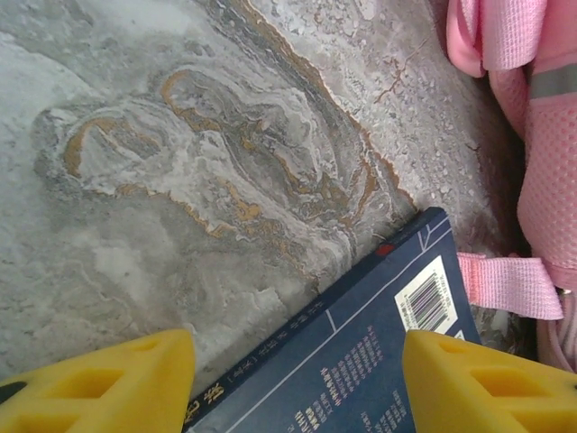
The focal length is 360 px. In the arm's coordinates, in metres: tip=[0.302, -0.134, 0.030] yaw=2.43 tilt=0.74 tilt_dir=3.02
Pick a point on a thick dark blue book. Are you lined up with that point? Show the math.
Thick dark blue book: pixel (325, 373)
Spot straight below the gripper: (270, 334)
Gap right in the image ≈ 0.019 m
Gap up in the image ≈ -0.016 m
Image right, in the arm's axes = (cos(yaw), sin(yaw)) = (cos(2.43), sin(2.43)) = (-0.757, 0.653)
Image up, in the arm's axes = (-sin(yaw), cos(yaw)) = (-0.653, -0.757)
Move = gap right × image right + gap up × image up = 0.019 × (-0.757, 0.653) + (-0.016) × (-0.653, -0.757) = (-0.004, 0.025) m
New position = tip + move = (0.302, -0.134) + (-0.004, 0.025) = (0.298, -0.109) m
Distance to move = √((-0.004)² + 0.025²) = 0.025 m
Lined up (within 0.02 m)? 0.025 ≥ 0.02, so no
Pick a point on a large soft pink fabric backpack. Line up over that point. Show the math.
Large soft pink fabric backpack: pixel (521, 41)
Spot straight below the gripper: (270, 334)
Gap right in the image ≈ 0.088 m
Gap up in the image ≈ 0.096 m
Image right, in the arm's axes = (cos(yaw), sin(yaw)) = (cos(2.43), sin(2.43)) = (-0.757, 0.653)
Image up, in the arm's axes = (-sin(yaw), cos(yaw)) = (-0.653, -0.757)
Move = gap right × image right + gap up × image up = 0.088 × (-0.757, 0.653) + 0.096 × (-0.653, -0.757) = (-0.129, -0.015) m
New position = tip + move = (0.302, -0.134) + (-0.129, -0.015) = (0.173, -0.149) m
Distance to move = √((-0.129)² + (-0.015)²) = 0.130 m
Lined up before moving (within 0.02 m)? 0.130 ≥ 0.02, so no
